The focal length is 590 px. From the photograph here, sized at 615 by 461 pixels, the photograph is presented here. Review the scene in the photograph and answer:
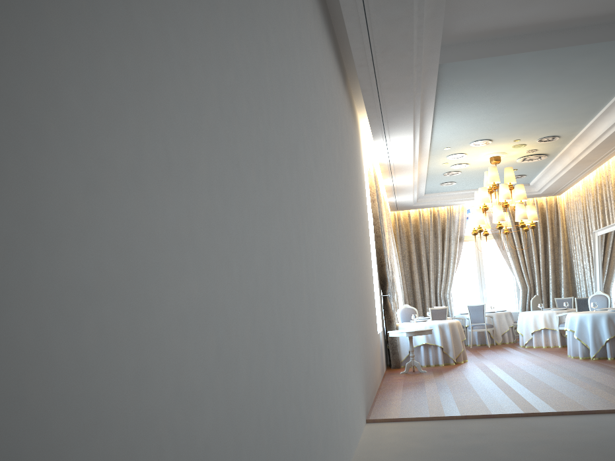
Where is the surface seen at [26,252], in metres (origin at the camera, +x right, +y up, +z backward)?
(-0.47, -0.04, -0.98)

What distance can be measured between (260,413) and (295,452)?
0.67 m

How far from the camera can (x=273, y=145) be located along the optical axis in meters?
3.02

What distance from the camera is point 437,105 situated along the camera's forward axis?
30.4ft

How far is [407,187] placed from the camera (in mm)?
14396

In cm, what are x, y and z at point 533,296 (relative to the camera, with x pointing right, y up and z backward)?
(653, -190, -1685)

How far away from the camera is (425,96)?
8.68m

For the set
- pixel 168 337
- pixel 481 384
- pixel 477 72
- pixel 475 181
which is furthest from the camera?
pixel 475 181

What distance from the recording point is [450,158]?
1274 cm

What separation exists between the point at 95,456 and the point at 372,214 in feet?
34.9

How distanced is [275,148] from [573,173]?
1281cm

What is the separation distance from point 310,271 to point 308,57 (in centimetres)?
183

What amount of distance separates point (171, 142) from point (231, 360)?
784mm

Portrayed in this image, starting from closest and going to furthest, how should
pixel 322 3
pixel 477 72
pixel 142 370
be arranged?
pixel 142 370 < pixel 322 3 < pixel 477 72

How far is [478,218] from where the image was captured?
12.3 meters

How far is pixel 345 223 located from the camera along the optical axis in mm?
6214

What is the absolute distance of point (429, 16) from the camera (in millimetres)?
6250

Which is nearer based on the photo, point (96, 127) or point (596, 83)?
point (96, 127)

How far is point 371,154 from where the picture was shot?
38.1 ft

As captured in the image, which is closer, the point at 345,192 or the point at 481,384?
the point at 345,192

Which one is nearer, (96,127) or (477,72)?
(96,127)

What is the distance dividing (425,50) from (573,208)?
36.7ft

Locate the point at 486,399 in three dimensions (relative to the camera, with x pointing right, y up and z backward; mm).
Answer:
(2215, -2096, -7205)
